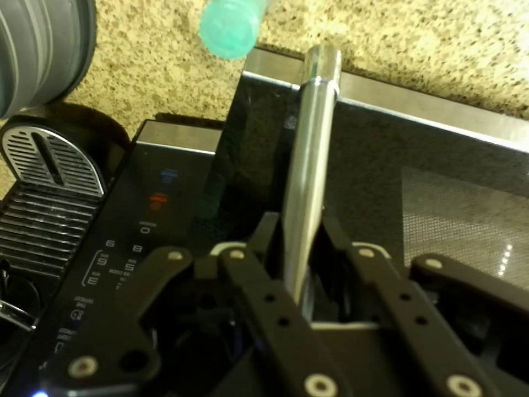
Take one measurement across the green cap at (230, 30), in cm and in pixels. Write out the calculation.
True size: about 2.3 cm
Edges: (199, 30), (259, 30)
Apparent size = 259 - 199 = 60 px
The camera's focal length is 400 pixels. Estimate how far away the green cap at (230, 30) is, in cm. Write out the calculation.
Distance = focal length * true size / apparent size = 400 * 2.3 / 60 = 15.3 cm
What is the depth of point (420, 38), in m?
0.254
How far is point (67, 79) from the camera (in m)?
0.327
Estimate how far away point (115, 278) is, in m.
0.244
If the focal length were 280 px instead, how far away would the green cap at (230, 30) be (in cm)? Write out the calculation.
Distance = focal length * true size / apparent size = 280 * 2.3 / 60 = 10.7 cm
